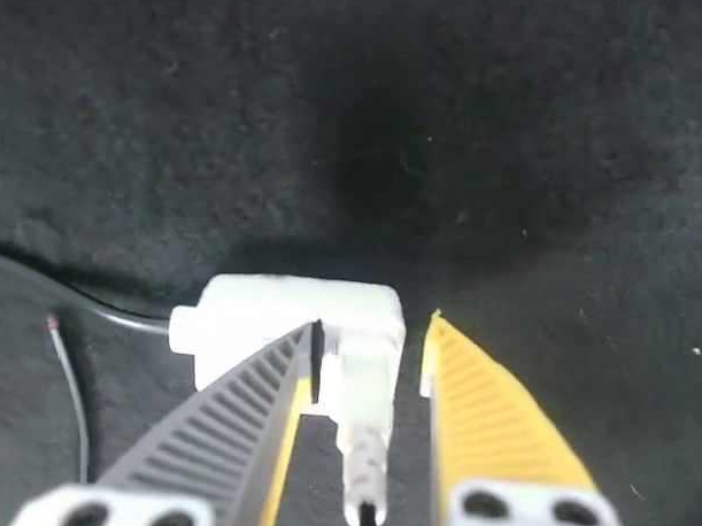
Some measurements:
### Does the camera see point (365,74) at a greater distance than point (106,400)? Answer yes or no.
no

### How far into the scene is point (391,301), counting from the camera? Reply in plain English.
Maybe 12.8 centimetres.

### what's the real distance the white plastic plug at (275,309) to point (365,74)
Reply in plain English.
Roughly 5.8 centimetres.

### Looking at this photo, what's the depth of the white plastic plug at (275,309)? Reply in plain English.
Somewhere near 12.6 centimetres.

### Estimate depth: point (151,196). Reply in plain English.
It's roughly 11.2 centimetres from the lens.

### Would you say point (225,420) or point (186,239) is farther from the camera? Reply in plain English.
Point (186,239) is deeper.

### depth from camera for point (522,145)
Reply in plain English.
The camera is 11.0 centimetres from point (522,145).

